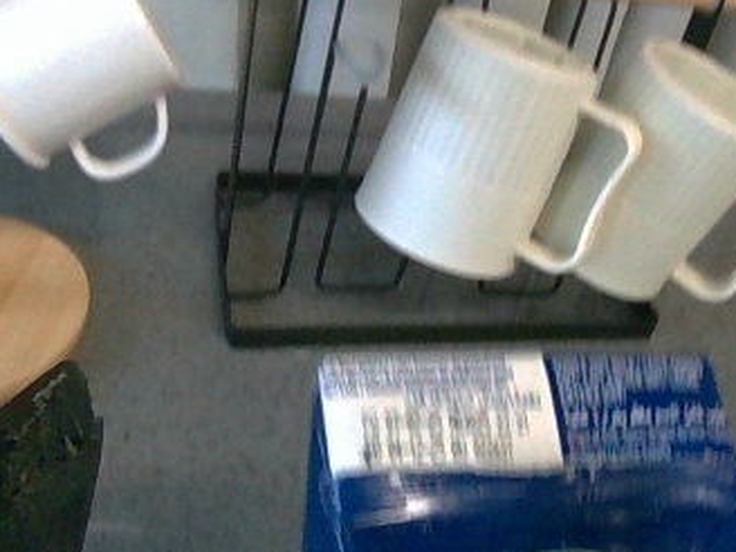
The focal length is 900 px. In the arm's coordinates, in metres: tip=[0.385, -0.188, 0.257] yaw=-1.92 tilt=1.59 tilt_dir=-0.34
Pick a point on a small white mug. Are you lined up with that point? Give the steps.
Small white mug: at (63, 52)
Going straight down, the gripper lands: below the image
Error right in the image: about -0.109 m
Error up in the image: about 0.232 m
Image right, in the arm's axes = (cos(yaw), sin(yaw)) = (cos(-1.92), sin(-1.92)) = (-0.342, -0.940)
Image up, in the arm's axes = (-sin(yaw), cos(yaw)) = (0.940, -0.342)
Move = error right * image right + error up * image up = -0.109 * (-0.342, -0.940) + 0.232 * (0.940, -0.342) = (0.255, 0.023) m
New position = tip + move = (0.385, -0.188) + (0.255, 0.023) = (0.640, -0.165) m
Length of the move = sqrt(0.255^2 + 0.023^2) = 0.256 m
Lined up (within 0.02 m)? 0.256 >= 0.02, so no
